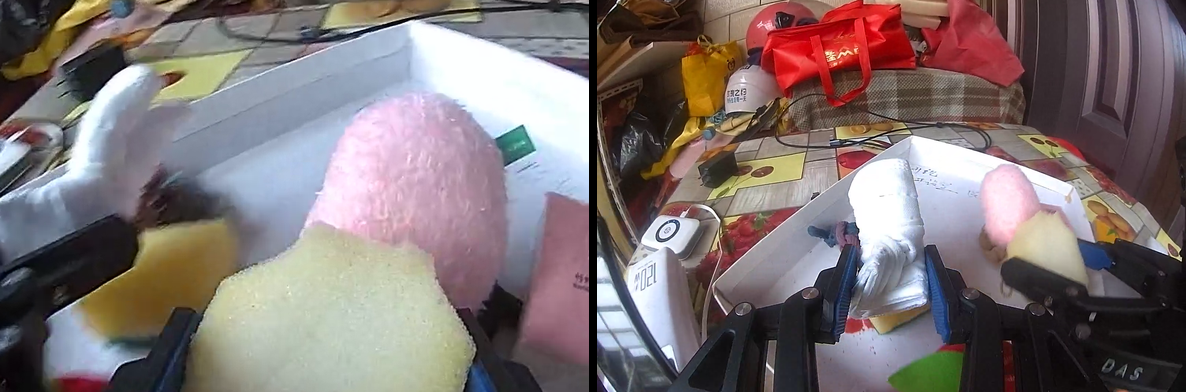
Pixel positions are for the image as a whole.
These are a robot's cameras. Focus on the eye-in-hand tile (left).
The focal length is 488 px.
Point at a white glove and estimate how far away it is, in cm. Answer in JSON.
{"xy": [99, 153], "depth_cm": 14.5}
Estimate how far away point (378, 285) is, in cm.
9.7
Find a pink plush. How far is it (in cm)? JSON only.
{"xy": [422, 194], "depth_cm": 12.6}
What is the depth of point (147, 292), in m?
0.167
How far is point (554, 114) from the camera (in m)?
0.225
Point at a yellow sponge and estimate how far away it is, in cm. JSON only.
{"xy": [170, 280], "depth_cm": 16.9}
